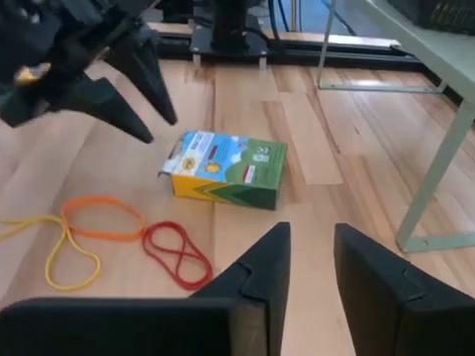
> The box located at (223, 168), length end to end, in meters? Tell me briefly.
The estimated length of the box located at (223, 168) is 0.105 metres.
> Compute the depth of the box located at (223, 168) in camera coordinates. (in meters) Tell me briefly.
The box located at (223, 168) has a depth from the camera of 0.295 metres.
